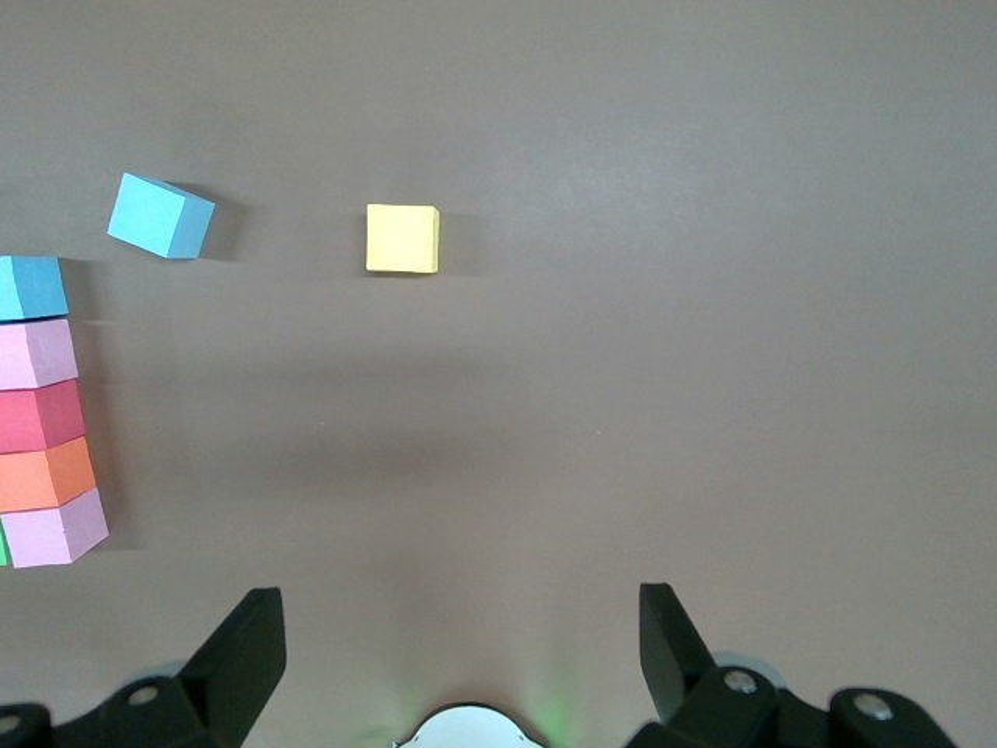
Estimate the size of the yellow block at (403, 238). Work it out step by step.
Physical size ≈ 6.4 cm
Edge pixels: (368, 237), (437, 239)
Apparent size = √((437 − 368)² + (239 − 237)²) = 69 px
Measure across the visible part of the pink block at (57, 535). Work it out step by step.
Physical size ≈ 5.8 cm
Edge pixels: (50, 510), (65, 563)
Apparent size = √((65 − 50)² + (563 − 510)²) = 55 px
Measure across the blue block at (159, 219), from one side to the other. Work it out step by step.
Physical size ≈ 6.4 cm
Edge pixels: (149, 250), (171, 185)
Apparent size = √((171 − 149)² + (250 − 185)²) = 69 px
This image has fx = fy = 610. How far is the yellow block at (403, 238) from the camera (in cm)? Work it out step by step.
Depth = focal length × physical size ÷ apparent size = 610 × 6.4 ÷ 69 = 56.6 cm
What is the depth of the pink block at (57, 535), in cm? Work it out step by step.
Depth = focal length × physical size ÷ apparent size = 610 × 5.8 ÷ 55 = 64.3 cm
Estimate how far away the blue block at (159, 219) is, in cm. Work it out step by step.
Depth = focal length × physical size ÷ apparent size = 610 × 6.4 ÷ 69 = 56.6 cm
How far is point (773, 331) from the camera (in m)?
0.632
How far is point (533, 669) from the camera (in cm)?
71.0
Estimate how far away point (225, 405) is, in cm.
64.9
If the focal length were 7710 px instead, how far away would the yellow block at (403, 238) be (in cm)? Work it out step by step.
Depth = focal length × physical size ÷ apparent size = 7710 × 6.4 ÷ 69 = 715.1 cm
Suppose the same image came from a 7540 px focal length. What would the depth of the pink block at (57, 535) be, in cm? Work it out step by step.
Depth = focal length × physical size ÷ apparent size = 7540 × 5.8 ÷ 55 = 795.1 cm
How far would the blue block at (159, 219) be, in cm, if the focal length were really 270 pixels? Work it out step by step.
Depth = focal length × physical size ÷ apparent size = 270 × 6.4 ÷ 69 = 25.0 cm
